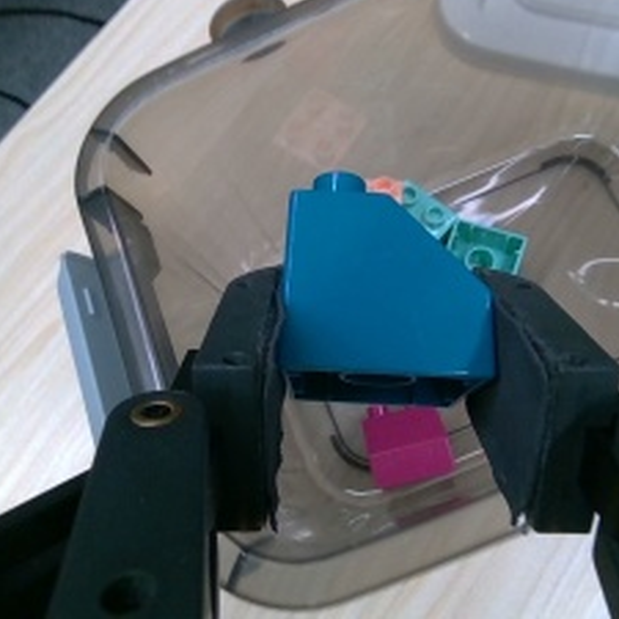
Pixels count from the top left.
width of the blue block seen at 386,339? Report lengths in millimetres.
34
Find the depth of the blue block seen at 386,339. Report lengths in millimetres.
94
